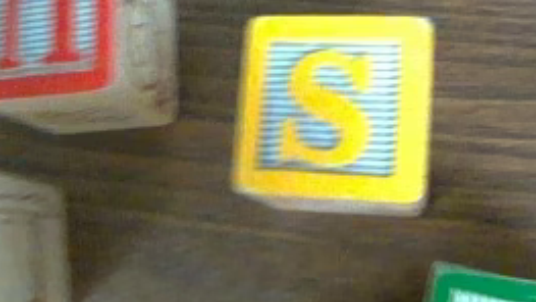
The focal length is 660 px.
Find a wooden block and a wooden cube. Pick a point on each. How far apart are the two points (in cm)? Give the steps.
Wooden block: at (335, 111), depth ~ 10.8 cm
Wooden cube: at (72, 11), depth ~ 12.2 cm
Difference across the image ~ 5.1 cm
Depth difference = 12.2 - 10.8 = 1.4 cm
Total distance = sqrt(difference across the image**2 + depth difference**2) = sqrt(5.1**2 + 1.4**2) = 5.3 cm
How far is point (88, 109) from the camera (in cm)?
13.0
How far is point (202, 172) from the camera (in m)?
0.144
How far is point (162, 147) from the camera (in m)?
0.146
